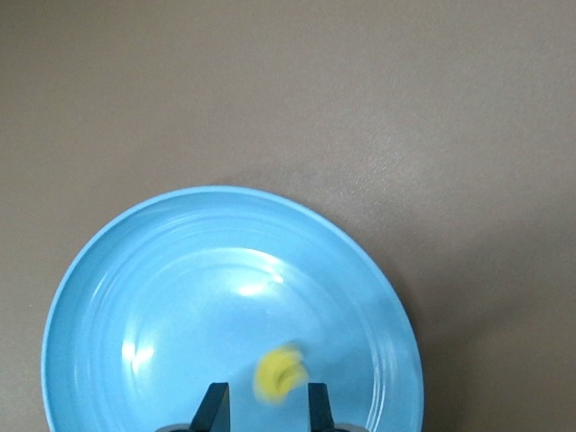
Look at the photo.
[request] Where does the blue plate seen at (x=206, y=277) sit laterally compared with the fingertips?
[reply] Left by 35 millimeters
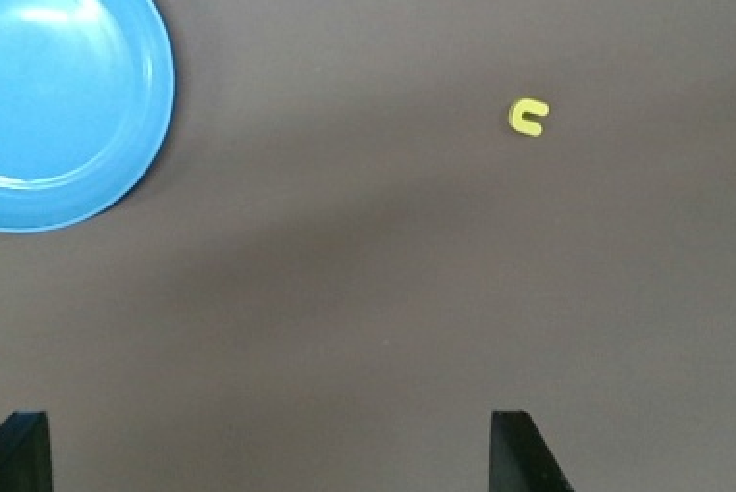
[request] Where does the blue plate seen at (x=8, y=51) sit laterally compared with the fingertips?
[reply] Left by 188 millimeters
